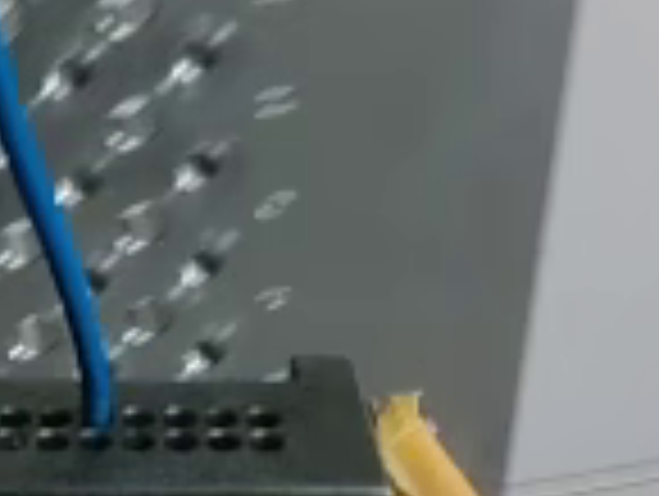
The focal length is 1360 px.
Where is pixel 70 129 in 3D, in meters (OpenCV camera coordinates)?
(-0.040, -0.018, 0.209)

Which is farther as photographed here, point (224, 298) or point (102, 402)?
point (224, 298)

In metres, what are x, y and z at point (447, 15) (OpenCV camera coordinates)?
(0.018, -0.036, 0.218)

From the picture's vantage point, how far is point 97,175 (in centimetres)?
21.5

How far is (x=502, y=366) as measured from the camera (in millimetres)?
266

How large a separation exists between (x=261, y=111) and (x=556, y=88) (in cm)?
5.0

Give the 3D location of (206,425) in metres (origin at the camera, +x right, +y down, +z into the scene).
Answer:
(-0.010, 0.015, 0.117)

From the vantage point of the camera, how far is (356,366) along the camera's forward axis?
0.26 meters

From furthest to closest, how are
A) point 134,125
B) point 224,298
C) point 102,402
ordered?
point 224,298
point 134,125
point 102,402

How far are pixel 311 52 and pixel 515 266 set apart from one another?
62 mm

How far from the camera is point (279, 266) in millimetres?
236

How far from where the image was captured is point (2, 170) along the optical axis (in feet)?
0.69

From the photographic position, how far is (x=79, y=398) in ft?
0.39

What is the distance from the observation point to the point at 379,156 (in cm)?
23.0

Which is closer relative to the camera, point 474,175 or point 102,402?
point 102,402

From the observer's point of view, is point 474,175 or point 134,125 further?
point 474,175

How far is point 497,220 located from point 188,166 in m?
0.06

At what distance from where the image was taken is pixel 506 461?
28.2cm

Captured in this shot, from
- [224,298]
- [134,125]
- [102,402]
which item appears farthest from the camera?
[224,298]

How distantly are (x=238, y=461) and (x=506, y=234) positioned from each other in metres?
0.14

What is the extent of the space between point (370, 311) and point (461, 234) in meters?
0.02

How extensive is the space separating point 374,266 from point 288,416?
12.5 cm

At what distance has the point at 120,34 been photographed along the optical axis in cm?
20.2
